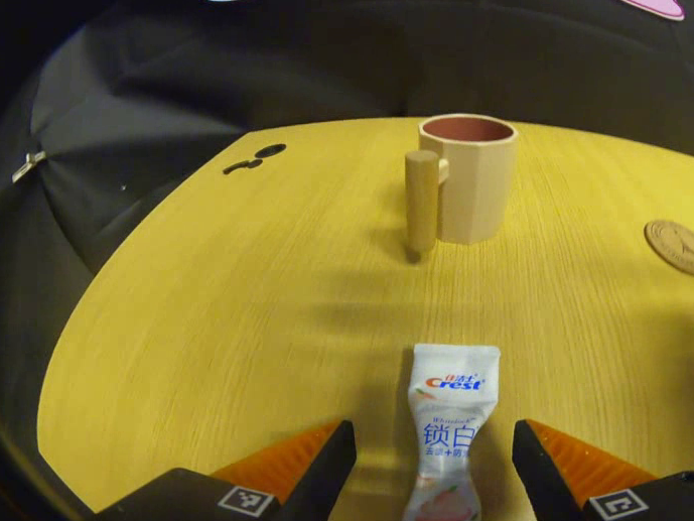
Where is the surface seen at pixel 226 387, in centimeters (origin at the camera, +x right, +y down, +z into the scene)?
(-8.7, 9.1, 19.3)

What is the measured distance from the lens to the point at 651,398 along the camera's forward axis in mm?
115

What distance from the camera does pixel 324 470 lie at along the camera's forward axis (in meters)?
0.101

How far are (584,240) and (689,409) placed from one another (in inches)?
7.44

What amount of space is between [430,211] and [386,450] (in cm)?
16.8

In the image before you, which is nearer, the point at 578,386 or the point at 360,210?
the point at 578,386

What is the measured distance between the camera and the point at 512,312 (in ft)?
0.627

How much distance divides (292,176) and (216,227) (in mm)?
119

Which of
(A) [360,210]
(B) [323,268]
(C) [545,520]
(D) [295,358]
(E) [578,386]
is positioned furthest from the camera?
(A) [360,210]

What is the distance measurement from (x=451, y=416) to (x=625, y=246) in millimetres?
241

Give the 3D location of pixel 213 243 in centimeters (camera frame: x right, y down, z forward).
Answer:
(-14.2, -2.2, 31.8)

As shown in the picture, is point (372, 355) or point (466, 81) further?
point (466, 81)

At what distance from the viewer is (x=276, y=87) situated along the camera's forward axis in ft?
1.640

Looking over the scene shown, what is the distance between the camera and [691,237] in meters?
0.195

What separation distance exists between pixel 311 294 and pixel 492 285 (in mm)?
132

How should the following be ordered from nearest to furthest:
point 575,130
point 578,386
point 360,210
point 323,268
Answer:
1. point 578,386
2. point 323,268
3. point 360,210
4. point 575,130

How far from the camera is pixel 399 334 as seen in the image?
0.199 meters

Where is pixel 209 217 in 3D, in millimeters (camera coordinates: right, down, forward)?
(-170, -60, 363)

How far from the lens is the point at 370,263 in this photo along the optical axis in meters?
0.252

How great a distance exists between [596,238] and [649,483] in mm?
254

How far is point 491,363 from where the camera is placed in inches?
5.76

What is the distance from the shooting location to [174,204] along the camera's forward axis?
42.1 cm

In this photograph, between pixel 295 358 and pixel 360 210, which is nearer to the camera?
pixel 295 358
